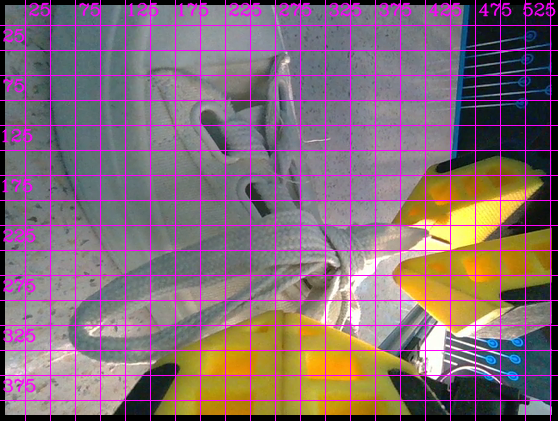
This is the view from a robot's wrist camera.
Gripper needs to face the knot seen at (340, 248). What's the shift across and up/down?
right 1.9 centimeters, up 0.9 centimeters

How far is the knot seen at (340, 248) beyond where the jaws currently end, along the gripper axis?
2.9 centimeters

